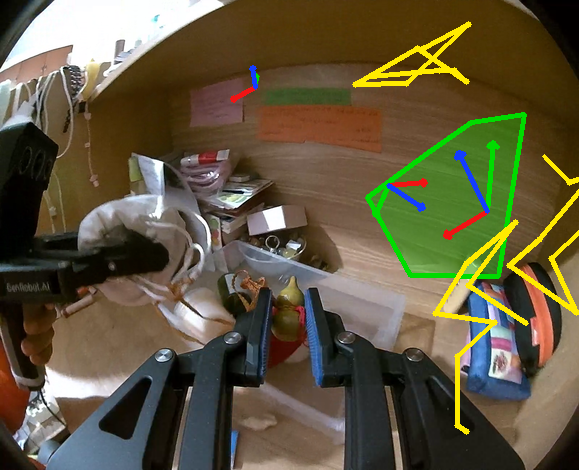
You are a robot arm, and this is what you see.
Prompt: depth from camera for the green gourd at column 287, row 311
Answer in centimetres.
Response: Approx. 10.9 centimetres.

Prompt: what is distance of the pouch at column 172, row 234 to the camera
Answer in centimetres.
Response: Approx. 11.9 centimetres.

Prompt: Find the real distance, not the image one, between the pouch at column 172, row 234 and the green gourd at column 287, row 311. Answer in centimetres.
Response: Approx. 7.9 centimetres.

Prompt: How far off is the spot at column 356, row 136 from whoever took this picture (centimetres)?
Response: Approx. 26.5 centimetres.

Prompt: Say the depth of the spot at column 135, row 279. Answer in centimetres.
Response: Approx. 11.0 centimetres.

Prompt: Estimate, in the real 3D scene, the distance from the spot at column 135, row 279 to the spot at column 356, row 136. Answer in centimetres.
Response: Approx. 29.1 centimetres.

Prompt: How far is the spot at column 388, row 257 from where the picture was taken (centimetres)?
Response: Approx. 31.7 centimetres.

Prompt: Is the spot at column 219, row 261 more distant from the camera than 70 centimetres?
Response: No.

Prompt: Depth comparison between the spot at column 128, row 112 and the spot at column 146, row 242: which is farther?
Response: The spot at column 128, row 112.

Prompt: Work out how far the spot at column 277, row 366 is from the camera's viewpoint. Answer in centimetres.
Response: Approx. 21.9 centimetres.

